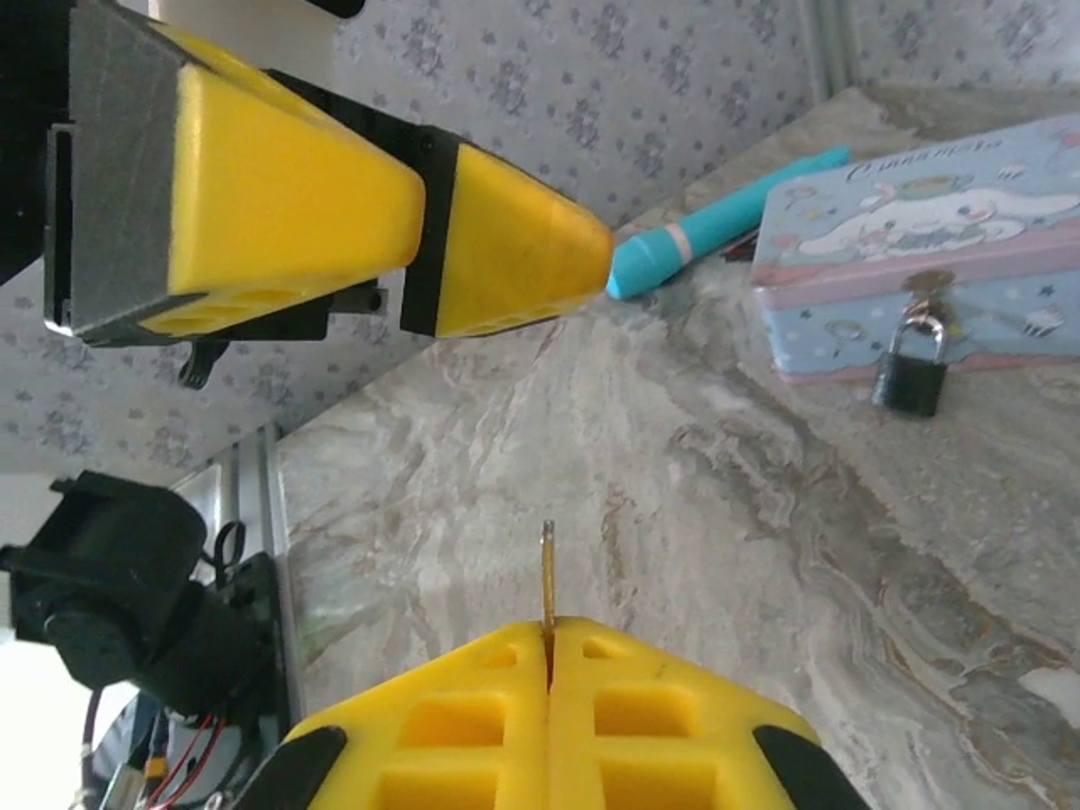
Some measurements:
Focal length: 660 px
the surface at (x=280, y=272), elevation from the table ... 25 centimetres.
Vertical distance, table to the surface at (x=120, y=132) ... 28 centimetres.
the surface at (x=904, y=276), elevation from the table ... 7 centimetres.
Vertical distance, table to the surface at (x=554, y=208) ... 22 centimetres.
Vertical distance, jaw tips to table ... 20 centimetres.
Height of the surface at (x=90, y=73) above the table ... 29 centimetres.
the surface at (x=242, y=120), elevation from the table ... 28 centimetres.
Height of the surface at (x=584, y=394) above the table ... 0 centimetres.
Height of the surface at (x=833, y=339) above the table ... 3 centimetres.
